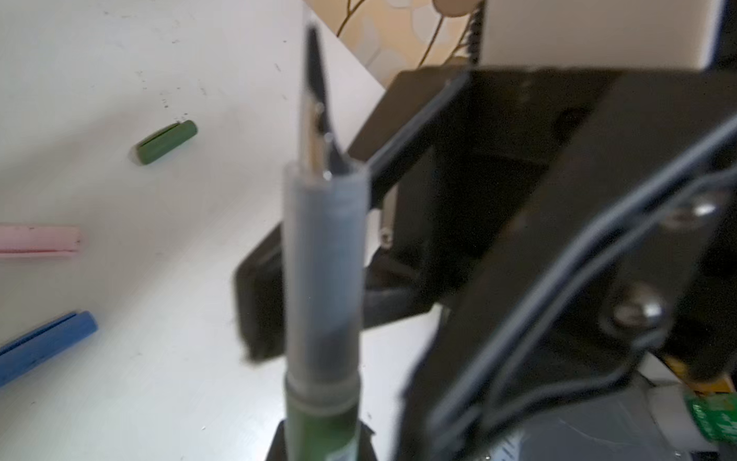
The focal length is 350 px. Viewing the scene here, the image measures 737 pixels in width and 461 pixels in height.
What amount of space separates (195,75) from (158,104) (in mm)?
59

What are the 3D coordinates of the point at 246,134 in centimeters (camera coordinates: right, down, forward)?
(-12.2, -8.9, 33.7)

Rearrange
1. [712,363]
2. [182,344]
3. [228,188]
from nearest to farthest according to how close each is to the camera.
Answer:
1. [712,363]
2. [182,344]
3. [228,188]

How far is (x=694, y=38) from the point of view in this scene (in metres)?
0.09

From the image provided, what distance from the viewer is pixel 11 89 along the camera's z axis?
0.21 m

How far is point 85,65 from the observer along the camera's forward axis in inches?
10.08

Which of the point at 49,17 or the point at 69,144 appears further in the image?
the point at 49,17

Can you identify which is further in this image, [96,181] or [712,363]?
[96,181]

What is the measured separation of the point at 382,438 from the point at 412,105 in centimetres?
27.5

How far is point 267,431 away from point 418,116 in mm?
226

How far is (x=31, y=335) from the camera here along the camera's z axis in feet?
0.54

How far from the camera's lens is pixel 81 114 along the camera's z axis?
23.8 centimetres

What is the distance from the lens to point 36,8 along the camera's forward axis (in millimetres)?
250

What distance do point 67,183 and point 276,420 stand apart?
210 mm

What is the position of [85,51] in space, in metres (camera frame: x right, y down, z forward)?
(-0.231, -0.137, 0.261)

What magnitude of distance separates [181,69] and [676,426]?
885mm

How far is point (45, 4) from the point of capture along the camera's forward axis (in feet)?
0.84

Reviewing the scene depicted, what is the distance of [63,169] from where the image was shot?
21.4cm

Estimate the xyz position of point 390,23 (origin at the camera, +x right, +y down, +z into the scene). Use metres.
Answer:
(0.030, -0.308, 0.579)

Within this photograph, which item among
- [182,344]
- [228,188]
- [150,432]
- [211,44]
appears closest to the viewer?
[150,432]

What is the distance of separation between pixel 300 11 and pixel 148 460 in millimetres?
531

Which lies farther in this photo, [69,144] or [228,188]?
[228,188]

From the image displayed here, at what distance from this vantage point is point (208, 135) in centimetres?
30.6
